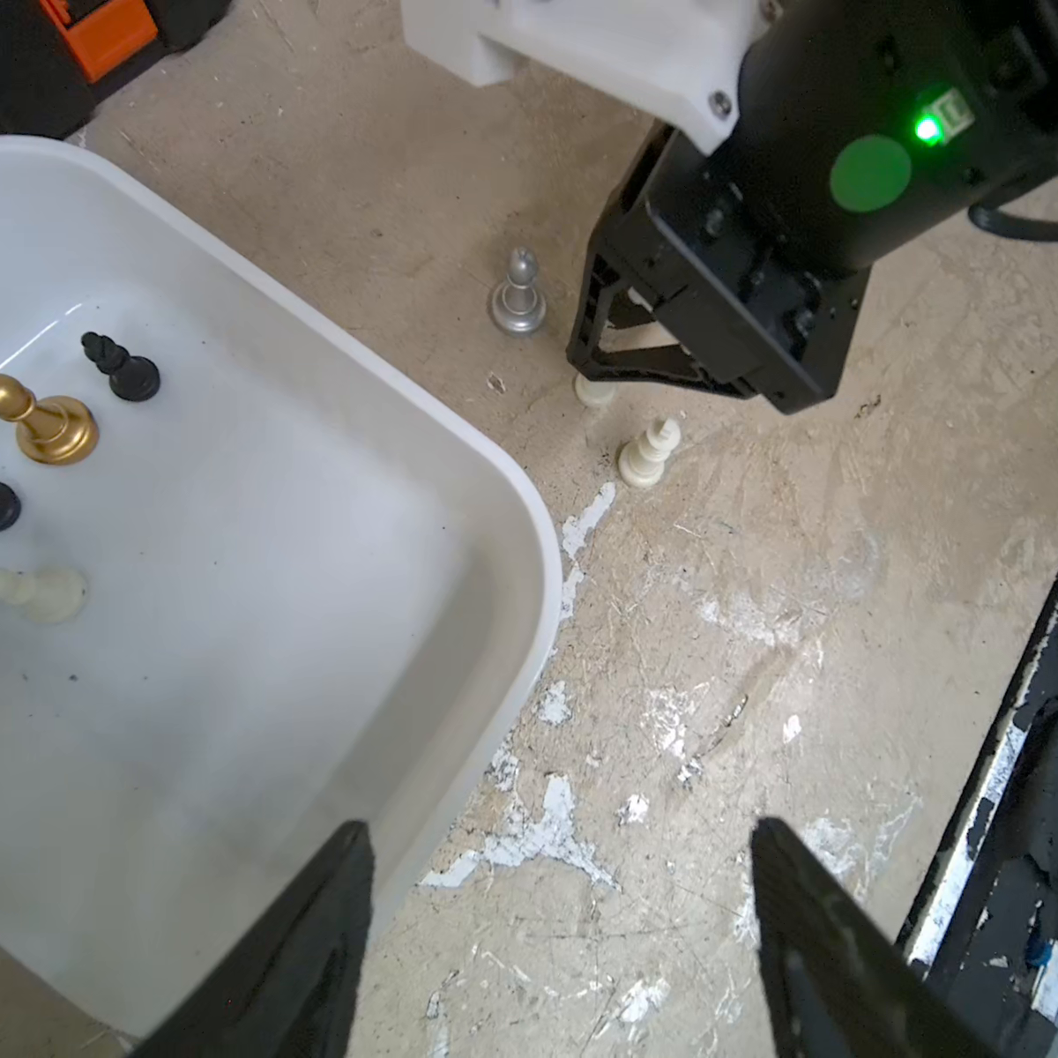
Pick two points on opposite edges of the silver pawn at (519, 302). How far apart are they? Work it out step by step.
Actual size ≈ 3.1 cm
Endpoints: (505, 332), (537, 267)
Apparent size = √((537 − 505)² + (332 − 267)²) = 72 px
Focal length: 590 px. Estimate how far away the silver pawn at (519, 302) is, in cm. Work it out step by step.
Depth = focal length × actual size / apparent size = 590 × 3.1 / 72 = 25.4 cm
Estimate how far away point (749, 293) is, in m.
0.139
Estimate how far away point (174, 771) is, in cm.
20.5
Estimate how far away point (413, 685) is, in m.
0.222
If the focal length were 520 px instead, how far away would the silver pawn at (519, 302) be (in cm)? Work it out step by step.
Depth = focal length × actual size / apparent size = 520 × 3.1 / 72 = 22.4 cm
